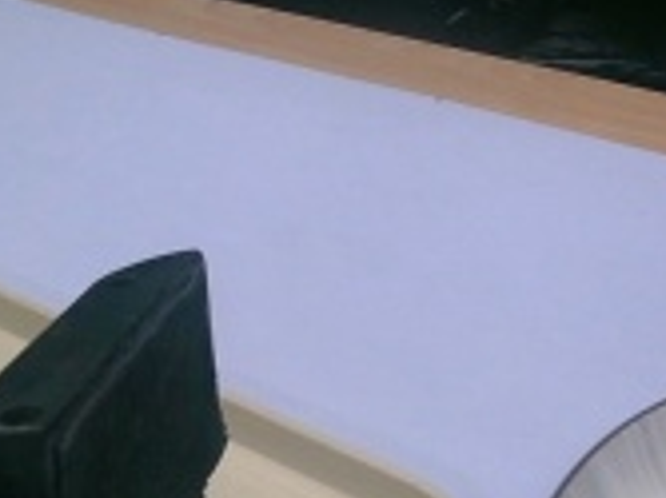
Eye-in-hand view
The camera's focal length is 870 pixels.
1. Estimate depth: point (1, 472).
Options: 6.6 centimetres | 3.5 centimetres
6.6 centimetres
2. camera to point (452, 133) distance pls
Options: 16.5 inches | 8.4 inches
16.5 inches
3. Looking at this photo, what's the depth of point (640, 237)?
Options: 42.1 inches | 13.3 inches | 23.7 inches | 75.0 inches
13.3 inches
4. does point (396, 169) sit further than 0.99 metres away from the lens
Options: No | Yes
No
